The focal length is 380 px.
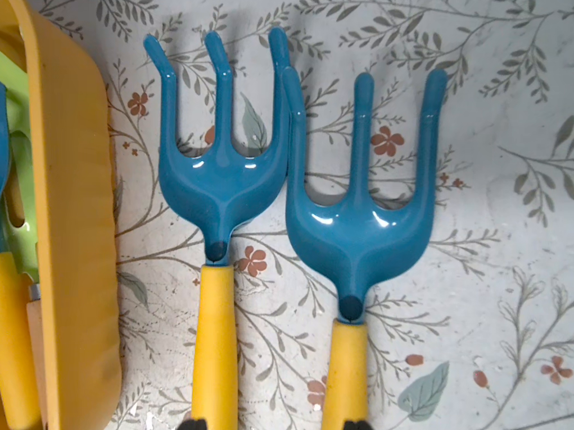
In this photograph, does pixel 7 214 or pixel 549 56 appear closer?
pixel 549 56

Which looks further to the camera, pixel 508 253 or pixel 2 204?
pixel 2 204

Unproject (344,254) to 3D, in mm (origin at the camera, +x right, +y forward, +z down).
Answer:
(28, 189, 18)

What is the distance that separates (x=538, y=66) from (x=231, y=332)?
19.3cm

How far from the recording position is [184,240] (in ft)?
0.71

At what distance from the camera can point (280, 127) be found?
0.20 meters

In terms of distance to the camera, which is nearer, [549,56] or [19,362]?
[549,56]

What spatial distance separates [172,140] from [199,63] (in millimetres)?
43

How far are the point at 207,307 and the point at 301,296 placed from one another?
0.05 m

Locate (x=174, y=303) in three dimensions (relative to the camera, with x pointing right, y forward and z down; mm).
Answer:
(-66, 220, 49)

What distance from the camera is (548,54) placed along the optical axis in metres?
0.18

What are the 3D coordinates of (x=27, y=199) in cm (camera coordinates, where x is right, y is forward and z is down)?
(-15.4, 22.1, -0.8)

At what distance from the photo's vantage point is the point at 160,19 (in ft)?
0.72

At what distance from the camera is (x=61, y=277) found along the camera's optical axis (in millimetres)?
164

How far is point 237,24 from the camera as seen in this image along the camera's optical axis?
8.28 inches

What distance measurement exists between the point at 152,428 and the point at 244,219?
0.13m

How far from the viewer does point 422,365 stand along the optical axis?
0.635 ft

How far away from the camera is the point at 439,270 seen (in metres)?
0.19

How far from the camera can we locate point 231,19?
0.692 ft

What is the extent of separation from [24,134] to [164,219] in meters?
0.09

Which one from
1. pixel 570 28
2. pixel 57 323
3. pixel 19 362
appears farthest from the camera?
pixel 19 362

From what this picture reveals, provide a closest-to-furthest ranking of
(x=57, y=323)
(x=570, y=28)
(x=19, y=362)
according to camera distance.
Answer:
(x=57, y=323)
(x=570, y=28)
(x=19, y=362)

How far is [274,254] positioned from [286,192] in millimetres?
32
